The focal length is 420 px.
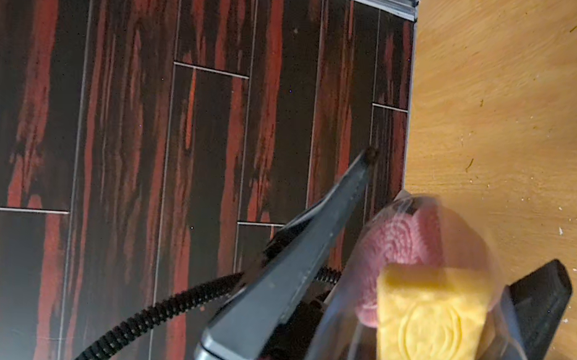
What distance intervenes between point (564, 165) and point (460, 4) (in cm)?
31.7

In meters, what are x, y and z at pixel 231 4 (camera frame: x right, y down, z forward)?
(-0.084, -0.273, 0.757)

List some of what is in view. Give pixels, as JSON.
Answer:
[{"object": "pink disc", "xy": [399, 238]}, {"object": "yellow square", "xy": [428, 352]}]

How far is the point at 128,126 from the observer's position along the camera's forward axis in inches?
28.70

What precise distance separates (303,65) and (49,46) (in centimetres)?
36.6

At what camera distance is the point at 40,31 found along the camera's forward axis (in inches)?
28.16

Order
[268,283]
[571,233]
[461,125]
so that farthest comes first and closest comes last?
[461,125]
[571,233]
[268,283]

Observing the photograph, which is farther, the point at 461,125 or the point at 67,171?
the point at 67,171

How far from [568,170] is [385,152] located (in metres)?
0.452

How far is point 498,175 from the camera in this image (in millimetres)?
450

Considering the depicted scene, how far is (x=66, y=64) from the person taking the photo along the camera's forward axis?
2.359 feet

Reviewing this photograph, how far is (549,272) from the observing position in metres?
0.131

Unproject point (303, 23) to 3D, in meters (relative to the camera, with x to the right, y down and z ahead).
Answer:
(0.036, -0.262, 0.774)

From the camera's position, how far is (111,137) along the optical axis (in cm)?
72.5

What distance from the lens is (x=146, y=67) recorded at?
735mm

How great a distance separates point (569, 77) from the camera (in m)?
0.360

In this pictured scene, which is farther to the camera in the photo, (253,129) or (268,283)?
(253,129)

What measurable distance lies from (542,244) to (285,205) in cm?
46.5
